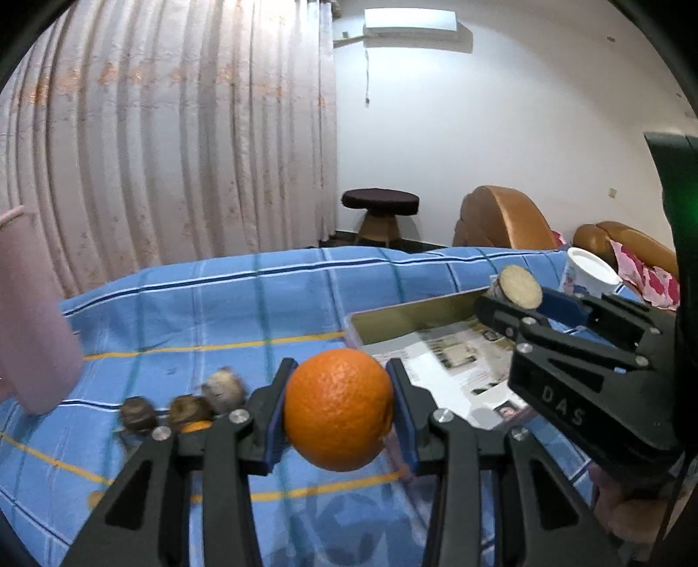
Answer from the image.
(1) Please determine whether the surface at (190, 271) is closer to the camera than the surface at (254, 451).
Options: Yes | No
Solution: No
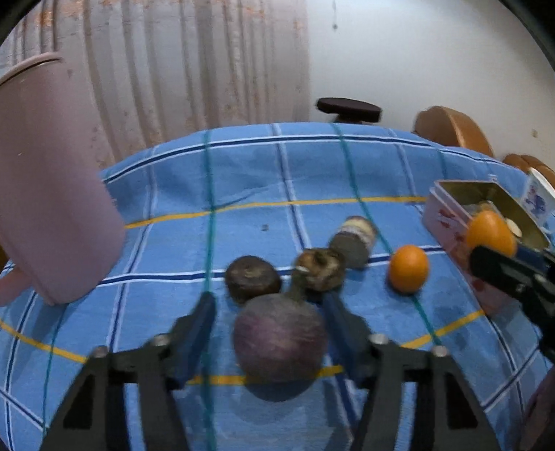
(2) Please determine whether the surface at (293, 89) is closer to the camera than the surface at (101, 326).
Options: Yes | No
Solution: No
